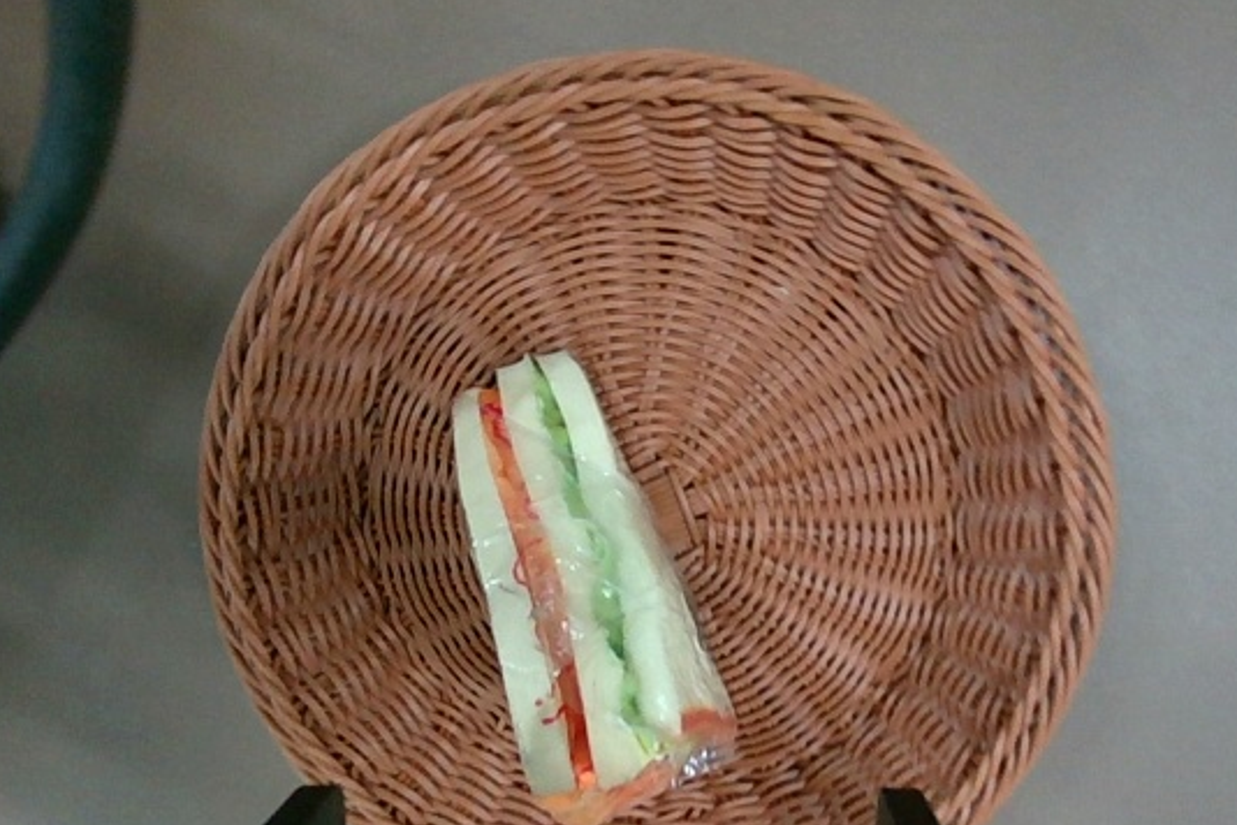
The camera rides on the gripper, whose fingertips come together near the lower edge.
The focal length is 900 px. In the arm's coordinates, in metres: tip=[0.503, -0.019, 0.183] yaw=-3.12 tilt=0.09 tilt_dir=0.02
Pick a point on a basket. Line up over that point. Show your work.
Basket: pixel (830, 351)
Going straight down, the gripper lands at: (661, 665)
Offset right in the picture ≈ 0.050 m
Offset up in the picture ≈ 0.082 m
Picture right, in the arm's axes = (cos(yaw), sin(yaw)) = (cos(-3.12), sin(-3.12)) = (-1.000, -0.022)
Picture up, in the arm's axes = (-sin(yaw), cos(yaw)) = (0.022, -1.000)
Move = offset right × picture right + offset up × picture up = 0.050 × (-1.000, -0.022) + 0.082 × (0.022, -1.000) = (-0.048, -0.083) m
Target = tip + move = (0.503, -0.019) + (-0.048, -0.083) = (0.455, -0.102) m
Length of the move = √((-0.048)² + (-0.083)²) = 0.096 m
Lined up before moving (within 0.02 m)? 0.096 ≥ 0.02, so no
